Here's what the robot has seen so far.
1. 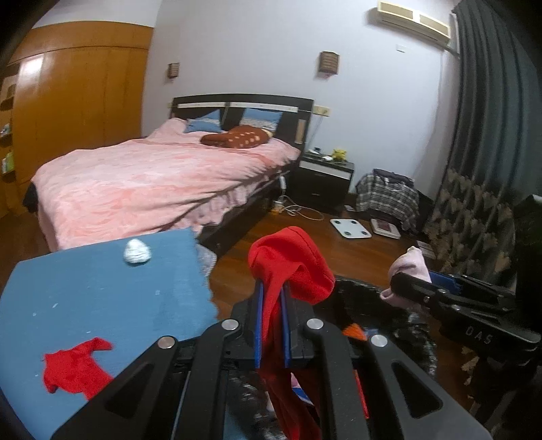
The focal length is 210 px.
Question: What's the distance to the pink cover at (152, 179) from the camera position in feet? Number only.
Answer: 2.4

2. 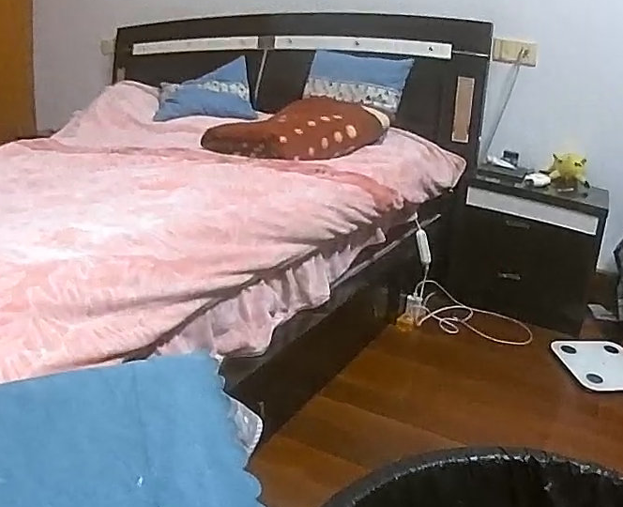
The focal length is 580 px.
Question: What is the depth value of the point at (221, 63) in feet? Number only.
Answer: 8.4

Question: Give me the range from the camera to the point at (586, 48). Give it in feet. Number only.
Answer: 6.2

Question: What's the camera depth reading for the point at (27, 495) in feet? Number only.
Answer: 1.3

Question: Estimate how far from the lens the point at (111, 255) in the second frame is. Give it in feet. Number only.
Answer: 2.9

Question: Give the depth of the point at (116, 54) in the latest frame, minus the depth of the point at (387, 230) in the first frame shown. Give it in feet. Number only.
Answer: 4.0

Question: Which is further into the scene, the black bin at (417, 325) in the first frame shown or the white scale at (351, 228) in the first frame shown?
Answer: white scale

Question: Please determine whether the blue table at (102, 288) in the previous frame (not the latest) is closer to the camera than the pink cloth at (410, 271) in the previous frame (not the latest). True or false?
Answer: False

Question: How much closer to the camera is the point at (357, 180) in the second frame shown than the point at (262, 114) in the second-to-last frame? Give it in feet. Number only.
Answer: 1.1

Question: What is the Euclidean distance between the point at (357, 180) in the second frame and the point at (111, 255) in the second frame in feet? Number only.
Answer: 2.6

